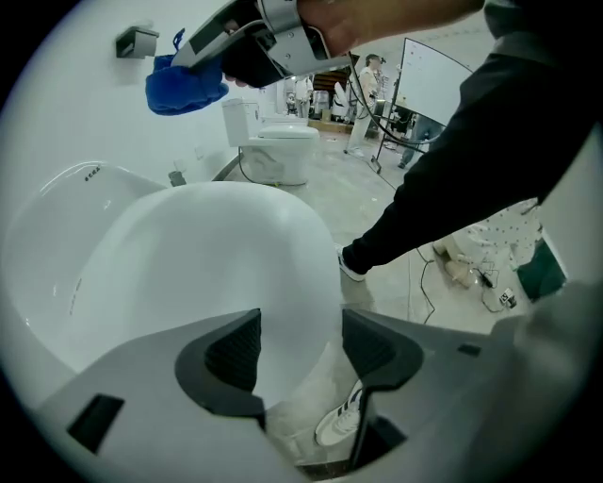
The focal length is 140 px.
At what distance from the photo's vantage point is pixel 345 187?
1227 millimetres

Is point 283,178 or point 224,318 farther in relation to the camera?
point 283,178

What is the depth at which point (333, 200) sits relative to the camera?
41.95 inches

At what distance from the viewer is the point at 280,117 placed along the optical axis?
5.581 feet

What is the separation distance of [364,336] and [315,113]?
510.0 centimetres

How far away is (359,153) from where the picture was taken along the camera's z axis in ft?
6.43

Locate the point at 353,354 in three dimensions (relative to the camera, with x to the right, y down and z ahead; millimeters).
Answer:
(32, 68, 69)

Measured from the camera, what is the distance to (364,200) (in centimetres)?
110.5

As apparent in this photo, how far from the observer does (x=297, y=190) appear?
113.4 cm

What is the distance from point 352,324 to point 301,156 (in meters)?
1.17

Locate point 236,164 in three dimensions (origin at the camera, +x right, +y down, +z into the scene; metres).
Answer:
(-0.764, -0.899, 1.470)

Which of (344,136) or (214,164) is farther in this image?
(344,136)

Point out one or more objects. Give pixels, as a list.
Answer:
- blue cloth [184, 87]

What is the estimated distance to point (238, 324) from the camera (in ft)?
0.20

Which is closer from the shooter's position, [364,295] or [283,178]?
[364,295]

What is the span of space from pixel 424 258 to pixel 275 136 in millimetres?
1259

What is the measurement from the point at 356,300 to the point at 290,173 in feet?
3.38

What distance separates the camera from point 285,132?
816 millimetres
